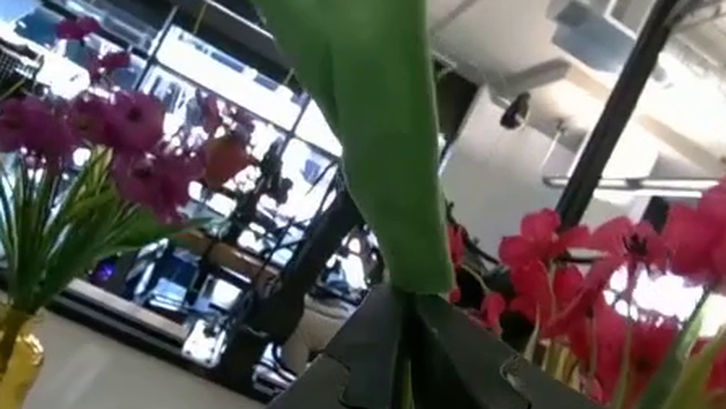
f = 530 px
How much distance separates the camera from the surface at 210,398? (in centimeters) 70.3 centimeters or so.
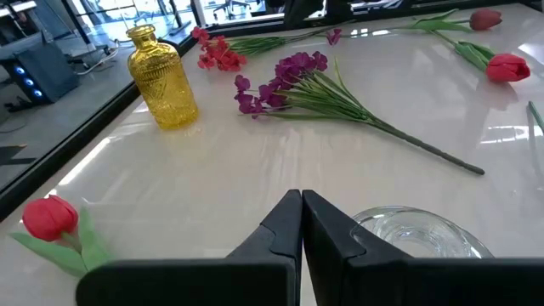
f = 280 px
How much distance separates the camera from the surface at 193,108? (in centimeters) 39.0 centimeters or so.
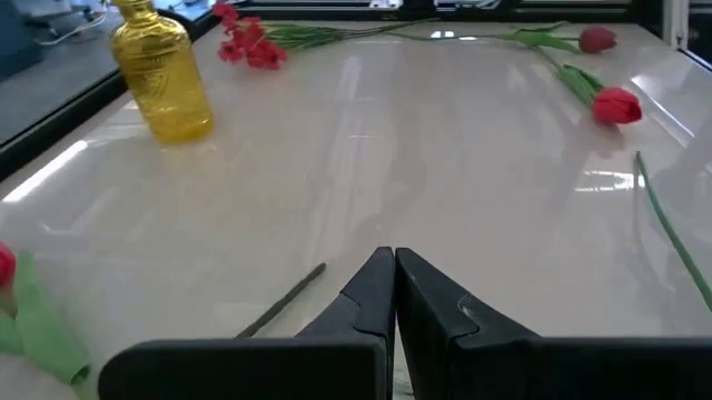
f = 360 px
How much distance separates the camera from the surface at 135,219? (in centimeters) 28.0 centimeters or so.
